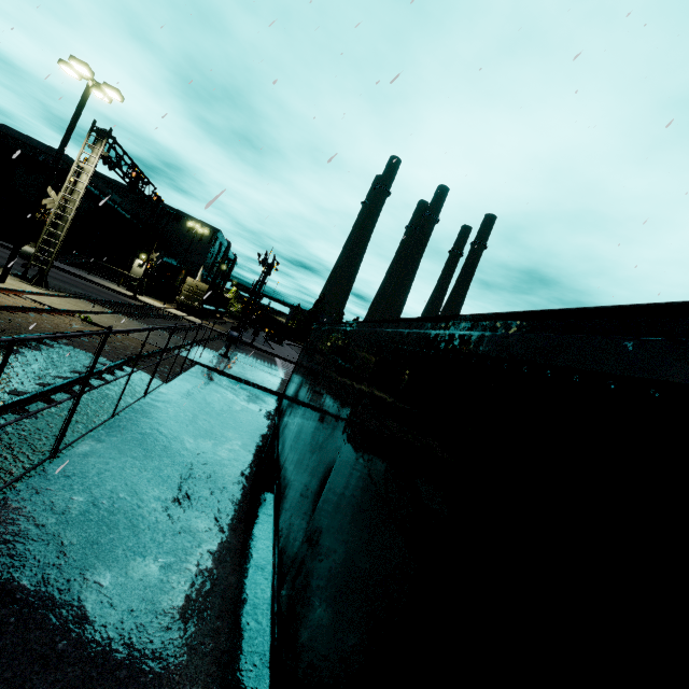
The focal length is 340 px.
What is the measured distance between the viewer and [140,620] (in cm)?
377

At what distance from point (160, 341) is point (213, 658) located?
16069mm

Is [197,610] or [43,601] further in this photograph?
[197,610]

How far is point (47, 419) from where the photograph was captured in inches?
237

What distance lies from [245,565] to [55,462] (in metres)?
3.29

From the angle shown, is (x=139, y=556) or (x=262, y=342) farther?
(x=262, y=342)

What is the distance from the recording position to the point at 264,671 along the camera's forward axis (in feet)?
12.4

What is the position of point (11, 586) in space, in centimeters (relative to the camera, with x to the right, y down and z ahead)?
(-315, 229, 326)

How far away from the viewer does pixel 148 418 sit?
816 cm

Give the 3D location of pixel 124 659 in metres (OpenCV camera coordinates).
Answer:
(-2.13, 3.05, 3.34)

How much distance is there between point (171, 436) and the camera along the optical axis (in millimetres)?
7984

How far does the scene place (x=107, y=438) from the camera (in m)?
6.50

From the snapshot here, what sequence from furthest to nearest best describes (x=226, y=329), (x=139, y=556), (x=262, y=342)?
(x=262, y=342) > (x=226, y=329) > (x=139, y=556)

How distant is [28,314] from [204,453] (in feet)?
30.3

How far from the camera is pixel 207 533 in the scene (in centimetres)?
559

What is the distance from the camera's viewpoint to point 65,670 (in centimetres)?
302

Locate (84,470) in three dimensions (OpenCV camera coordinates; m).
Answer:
(-4.01, 1.95, 5.31)

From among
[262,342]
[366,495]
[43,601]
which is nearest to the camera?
[366,495]

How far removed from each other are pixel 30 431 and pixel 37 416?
55cm

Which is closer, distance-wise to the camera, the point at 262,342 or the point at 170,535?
the point at 170,535

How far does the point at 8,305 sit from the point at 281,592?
13.7 meters

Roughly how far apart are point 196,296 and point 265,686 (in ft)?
139

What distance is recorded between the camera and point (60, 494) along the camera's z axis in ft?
15.2
